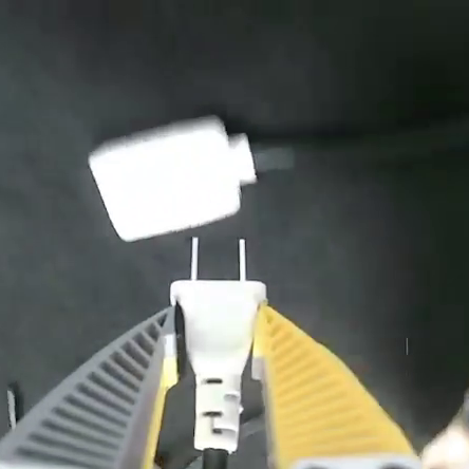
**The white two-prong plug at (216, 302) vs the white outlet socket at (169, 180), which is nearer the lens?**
the white two-prong plug

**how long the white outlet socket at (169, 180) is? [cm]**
6.0 centimeters

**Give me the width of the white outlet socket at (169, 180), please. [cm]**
4.1 centimeters

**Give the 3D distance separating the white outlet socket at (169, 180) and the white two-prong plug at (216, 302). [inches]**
2.7 inches

